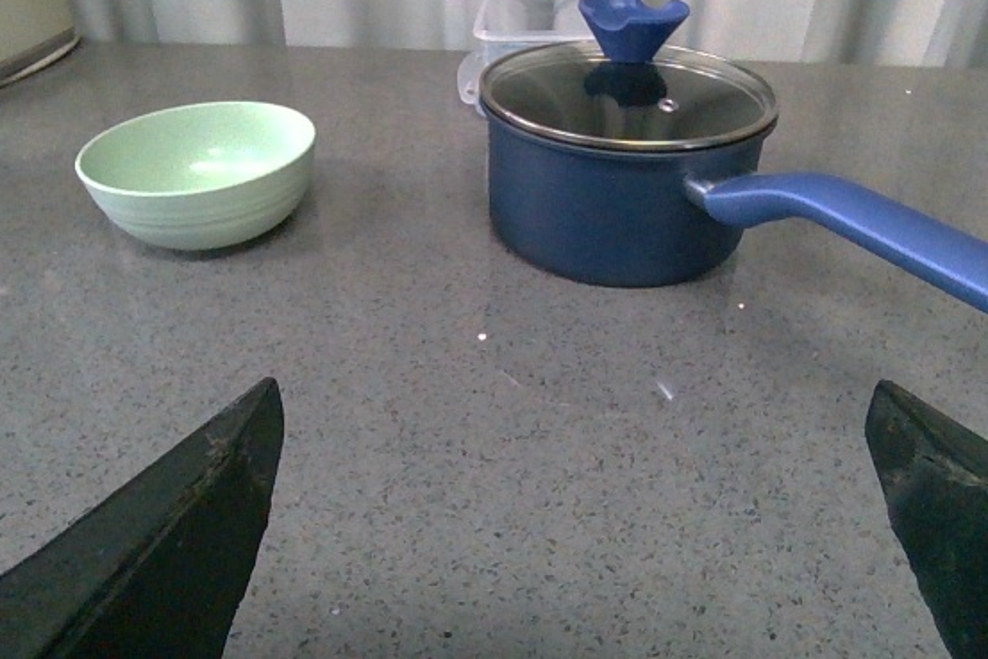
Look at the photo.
**Question:** find the forward offset of the green bowl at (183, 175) from the fingertips along the tool axis
(1) 34.9 cm
(2) 71.4 cm
(3) 49.9 cm
(4) 102.2 cm
**Answer:** 1

**Question:** how far sideways is the green bowl from the tool tip
(1) right: 22.0 cm
(2) left: 22.0 cm
**Answer:** 2

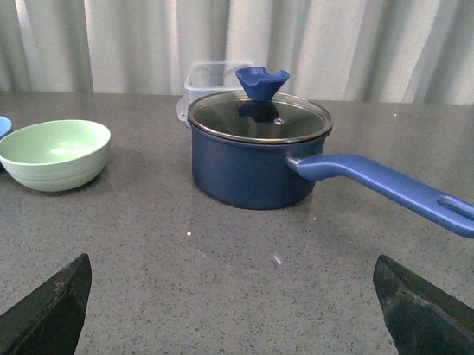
**Question:** find the forward offset of the green bowl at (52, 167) from the fingertips along the tool axis
(1) 25.3 cm
(2) 36.9 cm
(3) 17.3 cm
**Answer:** 1

**Question:** how far sideways is the green bowl from the tool tip
(1) right: 16.5 cm
(2) left: 16.5 cm
**Answer:** 2

